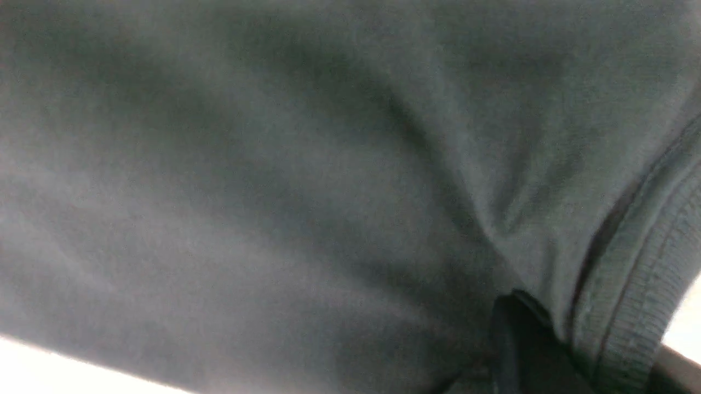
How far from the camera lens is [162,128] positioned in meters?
0.120

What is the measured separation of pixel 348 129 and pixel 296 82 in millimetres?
17

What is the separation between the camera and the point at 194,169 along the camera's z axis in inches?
4.83

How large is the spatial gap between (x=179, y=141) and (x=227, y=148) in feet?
0.038

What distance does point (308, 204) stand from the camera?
126 mm

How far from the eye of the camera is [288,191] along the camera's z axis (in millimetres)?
125

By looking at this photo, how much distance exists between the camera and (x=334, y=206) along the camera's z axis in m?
0.126

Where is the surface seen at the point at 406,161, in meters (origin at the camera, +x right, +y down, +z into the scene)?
(0.011, -0.011, 0.122)

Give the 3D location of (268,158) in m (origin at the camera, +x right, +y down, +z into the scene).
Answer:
(-0.023, -0.012, 0.123)

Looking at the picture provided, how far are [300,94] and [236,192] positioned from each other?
0.029m

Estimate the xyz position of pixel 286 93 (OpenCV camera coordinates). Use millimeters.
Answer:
(-18, -27, 119)

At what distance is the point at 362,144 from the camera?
122 mm

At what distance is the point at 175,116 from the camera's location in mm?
120

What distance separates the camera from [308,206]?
0.126 metres

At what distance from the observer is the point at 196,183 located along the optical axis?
0.123 metres
